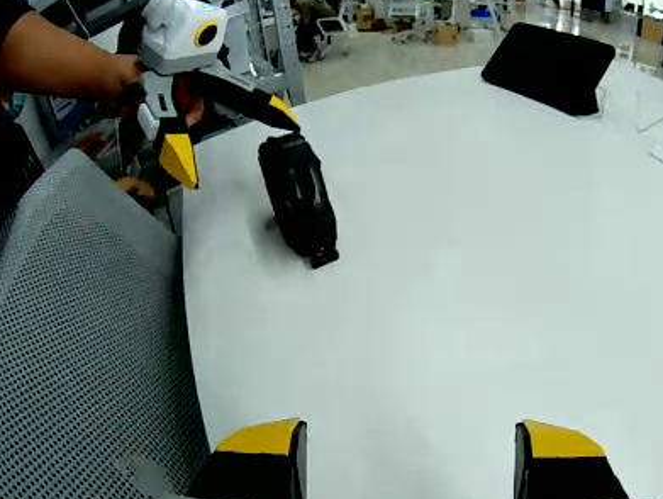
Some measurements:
**Find the depth of point 363,55.
A: 253.7 in
B: 126.2 in
C: 178.9 in
D: 89.0 in**
B

**Distance of point 314,285 from the lens?
A: 10.8 in
B: 20.2 in**
A

**From the camera's point of view, is point 134,277 more than 20 in away?
A: No
B: Yes**
A

**How far is point 479,140 from me, looking through this camera?
A: 9.5 in
B: 15.2 in**
B

**Hey, which is nearer the camera, point 580,272 or point 161,274?
A: point 580,272
B: point 161,274**
A

**Please verify whether the lens is less than 4 in from point 134,428.
A: Yes
B: No**
B

